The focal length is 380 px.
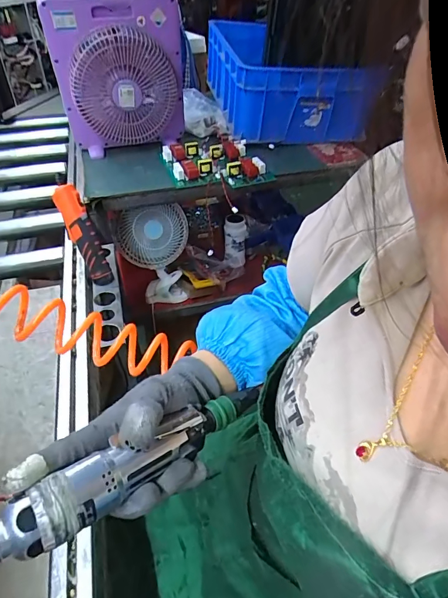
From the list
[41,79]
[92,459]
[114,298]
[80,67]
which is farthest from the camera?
[41,79]

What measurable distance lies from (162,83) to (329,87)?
0.44m

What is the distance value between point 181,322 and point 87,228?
57.3cm

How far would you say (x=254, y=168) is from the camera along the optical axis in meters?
0.94

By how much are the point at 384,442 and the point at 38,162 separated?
3.882 ft

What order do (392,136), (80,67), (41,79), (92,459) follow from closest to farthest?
(92,459), (80,67), (392,136), (41,79)

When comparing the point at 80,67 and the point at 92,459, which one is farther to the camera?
the point at 80,67

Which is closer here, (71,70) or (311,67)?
(71,70)

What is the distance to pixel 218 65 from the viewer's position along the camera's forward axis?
1.25 m

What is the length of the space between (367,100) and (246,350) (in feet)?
3.21

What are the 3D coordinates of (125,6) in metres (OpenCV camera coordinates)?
(-0.227, -0.674, 0.868)

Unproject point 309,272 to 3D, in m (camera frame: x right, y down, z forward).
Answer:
(0.090, -0.027, 0.394)

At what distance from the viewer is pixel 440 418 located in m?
0.20

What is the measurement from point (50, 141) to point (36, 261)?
64.5 cm

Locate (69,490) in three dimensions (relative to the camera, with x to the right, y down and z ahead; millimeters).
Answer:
(-100, 124, 244)

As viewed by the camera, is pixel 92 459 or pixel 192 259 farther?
pixel 192 259

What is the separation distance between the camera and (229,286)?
1.24m

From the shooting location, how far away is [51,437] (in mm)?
483

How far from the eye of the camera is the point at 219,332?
386 millimetres

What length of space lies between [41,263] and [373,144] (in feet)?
3.19

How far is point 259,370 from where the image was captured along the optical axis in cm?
36.5

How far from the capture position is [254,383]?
37.5 centimetres

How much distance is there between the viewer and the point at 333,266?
293mm
